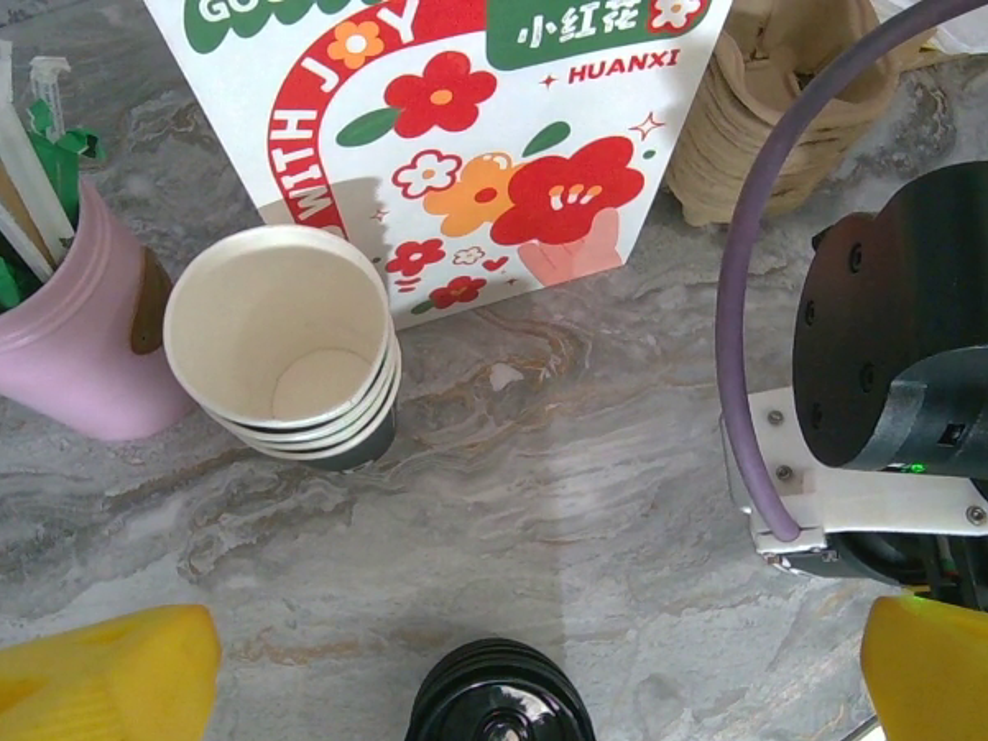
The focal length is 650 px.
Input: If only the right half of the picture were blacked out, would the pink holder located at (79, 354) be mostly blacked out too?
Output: no
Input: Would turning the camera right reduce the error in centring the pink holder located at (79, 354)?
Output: no
